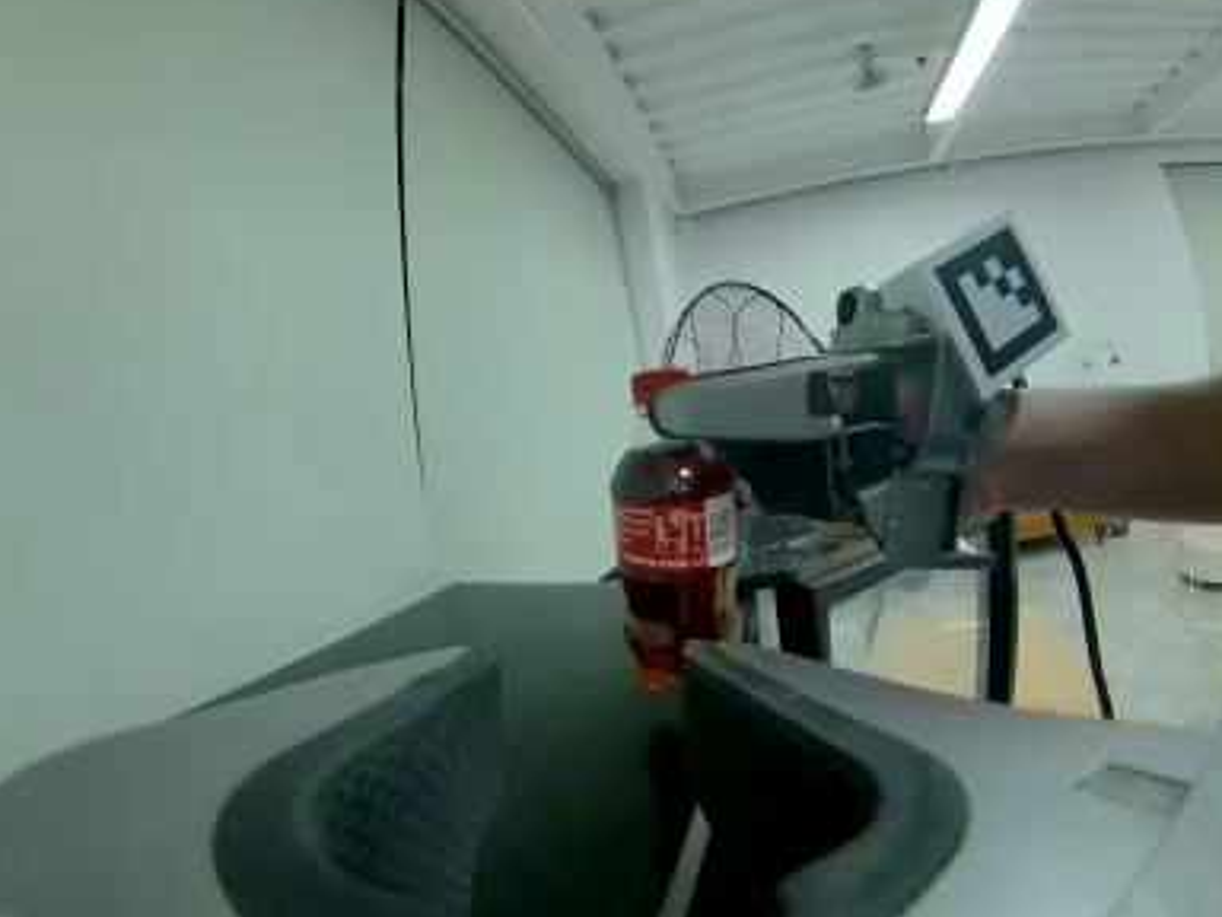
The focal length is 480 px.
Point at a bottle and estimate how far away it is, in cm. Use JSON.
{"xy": [673, 491], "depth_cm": 19.6}
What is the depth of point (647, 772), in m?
0.184
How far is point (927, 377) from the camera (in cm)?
17.5
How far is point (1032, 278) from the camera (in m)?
0.165
